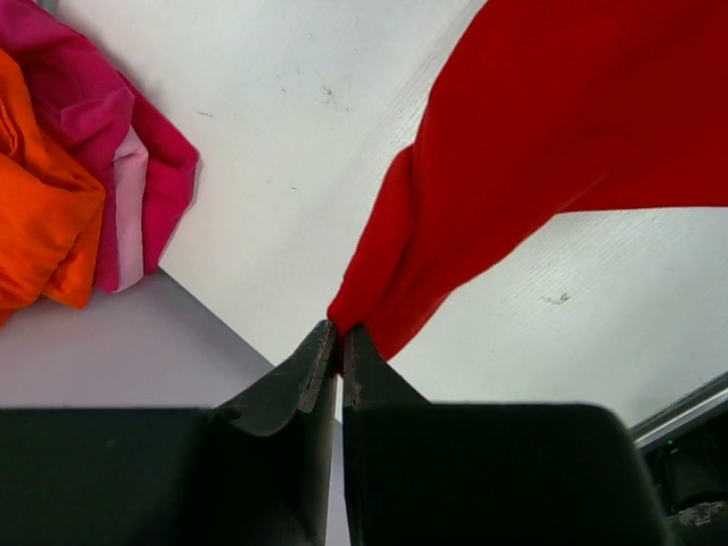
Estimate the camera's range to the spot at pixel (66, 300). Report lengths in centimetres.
43.8 cm
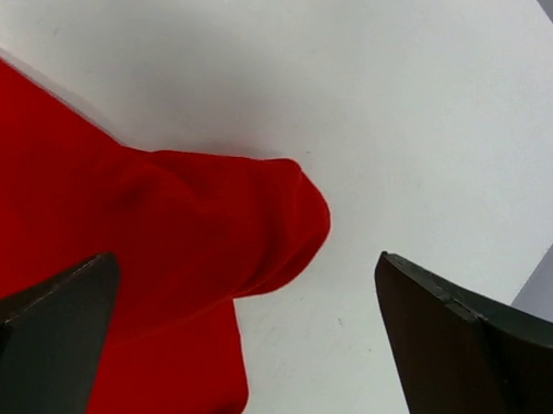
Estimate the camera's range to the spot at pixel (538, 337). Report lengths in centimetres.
7.6 cm
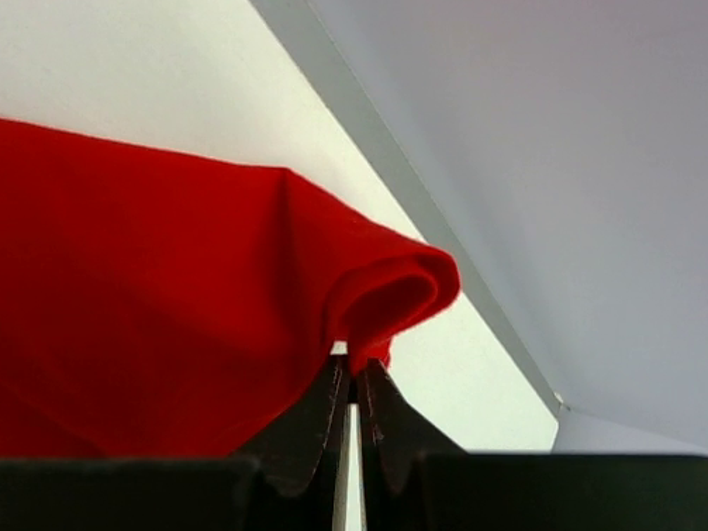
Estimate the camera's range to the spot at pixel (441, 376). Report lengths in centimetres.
27.1 cm
